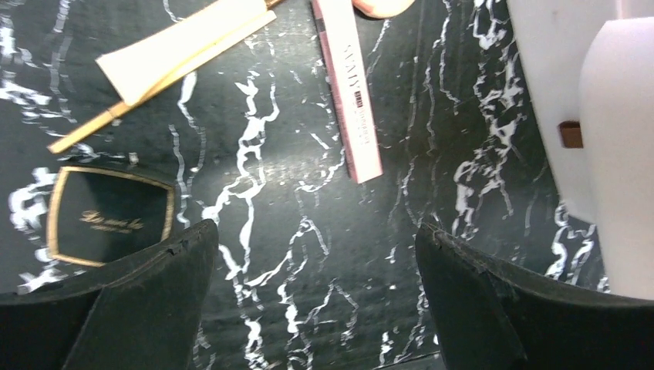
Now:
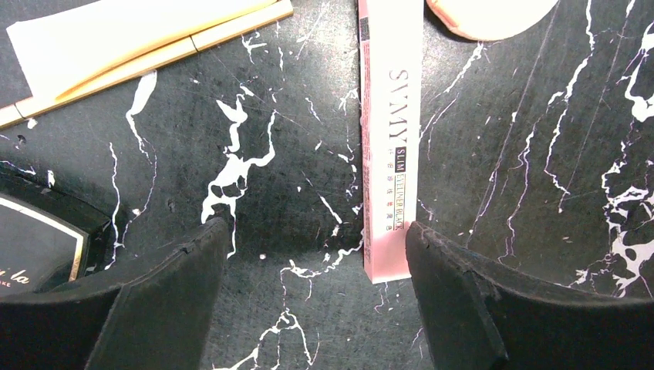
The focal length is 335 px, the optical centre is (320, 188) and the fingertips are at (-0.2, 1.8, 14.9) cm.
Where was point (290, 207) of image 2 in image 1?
[294, 145]
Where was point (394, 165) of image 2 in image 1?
[356, 103]
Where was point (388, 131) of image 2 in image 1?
[348, 83]
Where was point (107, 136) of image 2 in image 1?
[168, 121]
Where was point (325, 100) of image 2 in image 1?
[302, 70]
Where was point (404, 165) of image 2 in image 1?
[361, 102]
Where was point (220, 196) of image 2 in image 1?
[248, 147]
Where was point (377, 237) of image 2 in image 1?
[355, 153]
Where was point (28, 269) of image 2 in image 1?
[140, 217]
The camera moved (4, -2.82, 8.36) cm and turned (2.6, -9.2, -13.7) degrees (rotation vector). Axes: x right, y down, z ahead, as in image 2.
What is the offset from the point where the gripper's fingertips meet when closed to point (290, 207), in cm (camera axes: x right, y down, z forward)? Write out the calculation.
Same point in image 1: (294, 145)
Lens distortion: small
Corrected for the turn = (294, 145) rotated by (-2.6, 9.2, 13.7) degrees = (357, 162)
Parallax in x = 357 − 290 = 67 px
Pixels from centre = 357 − 320 = 37 px
Depth = (focal length × move right − pixels from centre × move ahead) ÷ parallax = (335 × 4 − 37 × 8.36) ÷ 67 = (1340 − 309.32) ÷ 67 = 1030.68 ÷ 67 = 15.4 cm
Right of the camera = (x − centre x) × depth ÷ focal length = (290 − 320) × 15.4 ÷ 335 = -1.4 cm
Down from the camera = (y − centre y) × depth ÷ focal length = (207 − 188) × 15.4 ÷ 335 = 0.9 cm
From the fingertips = (right, down, depth) − fingertips = (-1.4, 0.9, 15.4) − (-0.2, 1.8, 14.9) = (-1.2, -0.9, 0.5) cm
If I closed now, would that point be between the fingertips? maybe
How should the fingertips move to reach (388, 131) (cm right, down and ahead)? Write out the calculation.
Same point in image 1: (348, 83)
Lens distortion: small
Corrected for the turn = (348, 83) rotated by (-2.6, 9.2, 13.7) degrees = (425, 112)
Parallax in x = 425 − 388 = 37 px
Pixels from centre = 425 − 320 = 105 px
Depth = (focal length × move right − pixels from centre × move ahead) ÷ parallax = (335 × 4 − 105 × 8.36) ÷ 37 = (1340 − 877.8) ÷ 37 = 462.2 ÷ 37 = 12.5 cm
Right of the camera = (x − centre x) × depth ÷ focal length = (388 − 320) × 12.5 ÷ 335 = 2.5 cm
Down from the camera = (y − centre y) × depth ÷ focal length = (131 − 188) × 12.5 ÷ 335 = -2.1 cm
From the fingertips = (right, down, depth) − fingertips = (2.5, -2.1, 12.5) − (-0.2, 1.8, 14.9) = (2.7, -3.9, -2.4) cm
If I closed now, would that point be between the fingertips? no
